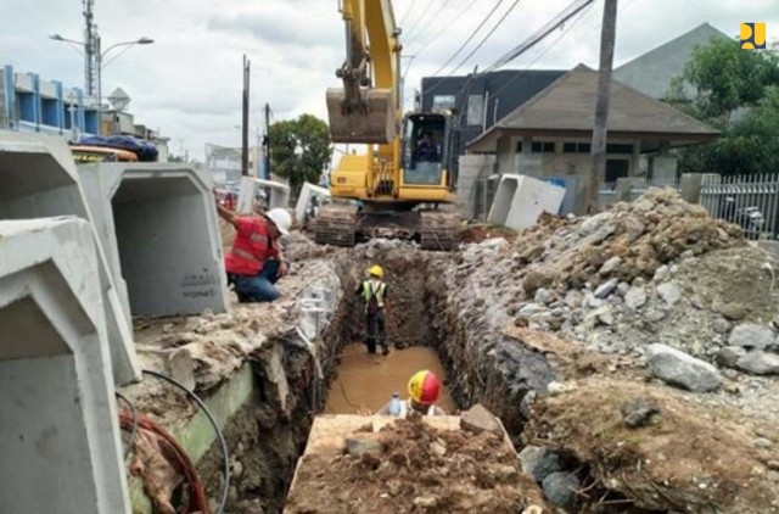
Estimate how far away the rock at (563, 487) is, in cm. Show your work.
Edges: (541, 487), (580, 487)
Real size ≈ 23.5 cm
Size in pixels = 580 - 541 = 39 px
Focal length ≈ 650 px
Distance = focal length * real size / size in pixels = 650 * 23.5 / 39 = 391.7 cm
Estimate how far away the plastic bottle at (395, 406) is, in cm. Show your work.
Edges: (395, 392), (395, 416)
Real size ≈ 20.6 cm
Size in pixels = 416 - 392 = 24 px
Distance = focal length * real size / size in pixels = 650 * 20.6 / 24 = 557.9 cm
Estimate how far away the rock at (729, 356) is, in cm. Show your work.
Edges: (716, 352), (746, 352)
Real size ≈ 25.2 cm
Size in pixels = 746 - 716 = 30 px
Distance = focal length * real size / size in pixels = 650 * 25.2 / 30 = 546.0 cm
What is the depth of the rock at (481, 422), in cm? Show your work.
Edges: (460, 421), (501, 428)
Real size ≈ 28.6 cm
Size in pixels = sqrt((501 - 460)^2 + (428 - 421)^2) = 42 px
Distance = focal length * real size / size in pixels = 650 * 28.6 / 42 = 442.6 cm
